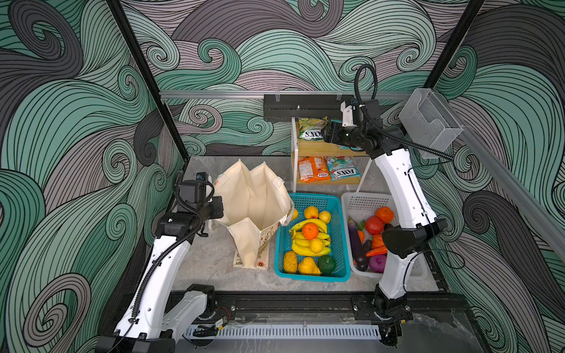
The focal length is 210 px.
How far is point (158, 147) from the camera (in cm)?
100.8
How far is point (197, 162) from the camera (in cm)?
121.2
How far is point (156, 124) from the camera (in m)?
0.99
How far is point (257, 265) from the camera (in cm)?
83.6
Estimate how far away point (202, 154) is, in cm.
126.8
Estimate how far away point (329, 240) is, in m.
0.88
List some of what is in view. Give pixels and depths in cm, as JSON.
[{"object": "teal Fox's candy bag", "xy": [341, 168], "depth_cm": 92.8}]
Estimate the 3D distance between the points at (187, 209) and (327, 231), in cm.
59.4
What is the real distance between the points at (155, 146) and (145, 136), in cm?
7.7
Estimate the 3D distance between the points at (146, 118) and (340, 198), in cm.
90.5
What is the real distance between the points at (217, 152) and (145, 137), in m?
0.40
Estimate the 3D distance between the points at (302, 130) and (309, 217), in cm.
37.9
